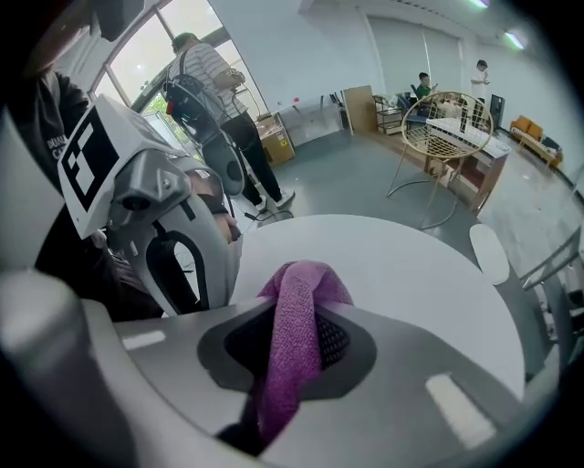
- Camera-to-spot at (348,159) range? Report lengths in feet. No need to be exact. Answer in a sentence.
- Measured from the camera, the spot at (348,159) is 5 feet away.
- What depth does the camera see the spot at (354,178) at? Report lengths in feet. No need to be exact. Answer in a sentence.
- As far as I can tell, the spot at (354,178) is 4 feet from the camera.
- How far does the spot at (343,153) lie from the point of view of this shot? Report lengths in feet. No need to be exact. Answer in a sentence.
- From the viewpoint of this photo, the spot at (343,153) is 5 feet away.
